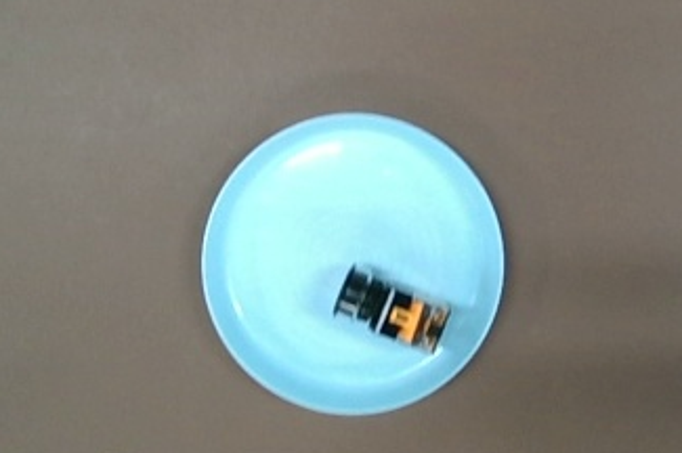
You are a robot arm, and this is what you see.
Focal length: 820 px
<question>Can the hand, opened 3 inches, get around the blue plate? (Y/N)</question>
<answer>N</answer>
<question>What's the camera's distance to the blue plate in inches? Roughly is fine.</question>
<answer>20</answer>
